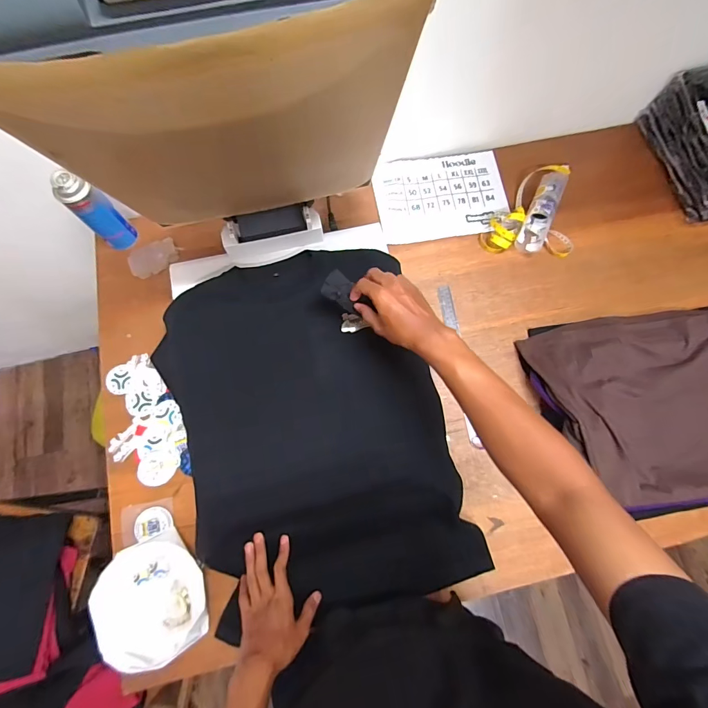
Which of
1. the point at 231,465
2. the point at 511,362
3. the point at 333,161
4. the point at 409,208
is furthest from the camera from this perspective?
the point at 409,208

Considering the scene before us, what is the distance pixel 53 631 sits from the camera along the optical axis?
80.8cm

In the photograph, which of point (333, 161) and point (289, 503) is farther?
point (289, 503)

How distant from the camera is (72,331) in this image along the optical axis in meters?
1.80

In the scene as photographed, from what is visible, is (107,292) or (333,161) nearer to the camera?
(333,161)

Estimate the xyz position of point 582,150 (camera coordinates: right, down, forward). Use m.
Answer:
(0.566, -0.504, 0.921)

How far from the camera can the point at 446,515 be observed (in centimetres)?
67.0

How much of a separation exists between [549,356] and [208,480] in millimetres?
673

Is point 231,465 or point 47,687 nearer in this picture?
point 231,465

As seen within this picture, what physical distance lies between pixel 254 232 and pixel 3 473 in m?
1.58

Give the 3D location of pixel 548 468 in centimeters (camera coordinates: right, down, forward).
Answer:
(20.1, 11.9, 38.5)

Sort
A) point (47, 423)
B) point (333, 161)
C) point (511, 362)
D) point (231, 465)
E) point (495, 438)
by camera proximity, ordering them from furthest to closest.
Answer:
point (47, 423) → point (511, 362) → point (231, 465) → point (333, 161) → point (495, 438)

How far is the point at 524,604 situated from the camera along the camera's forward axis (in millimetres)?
1354

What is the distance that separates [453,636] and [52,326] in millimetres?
2060

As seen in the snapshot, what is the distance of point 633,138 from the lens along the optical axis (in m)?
0.90

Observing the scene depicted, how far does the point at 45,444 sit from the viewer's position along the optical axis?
4.906 feet

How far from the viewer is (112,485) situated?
2.282 feet

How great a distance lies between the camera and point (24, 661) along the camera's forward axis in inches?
30.33

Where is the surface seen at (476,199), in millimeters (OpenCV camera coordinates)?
(280, -352, 851)

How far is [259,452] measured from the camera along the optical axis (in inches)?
27.93

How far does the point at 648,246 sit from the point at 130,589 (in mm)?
1203

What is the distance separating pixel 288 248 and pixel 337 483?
0.47 m

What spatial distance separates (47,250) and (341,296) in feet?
5.67
